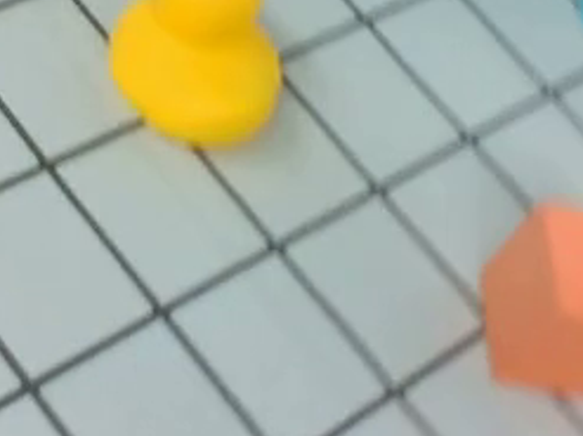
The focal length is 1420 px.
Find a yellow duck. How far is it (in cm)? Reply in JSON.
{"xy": [194, 62], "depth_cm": 36.9}
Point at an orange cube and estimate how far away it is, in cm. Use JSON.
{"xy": [581, 286], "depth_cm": 35.0}
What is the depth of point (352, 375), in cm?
35.9
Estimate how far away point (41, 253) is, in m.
0.349
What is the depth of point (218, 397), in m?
0.343
